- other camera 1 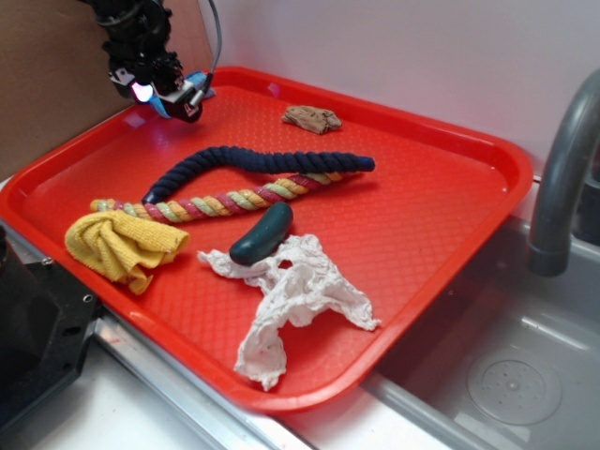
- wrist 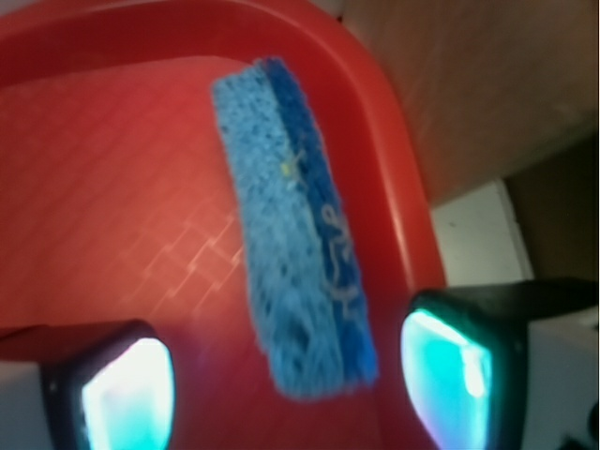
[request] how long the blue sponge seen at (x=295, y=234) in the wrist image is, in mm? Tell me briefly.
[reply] About 67 mm.
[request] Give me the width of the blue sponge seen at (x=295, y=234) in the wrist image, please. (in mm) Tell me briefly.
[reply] Around 19 mm across.
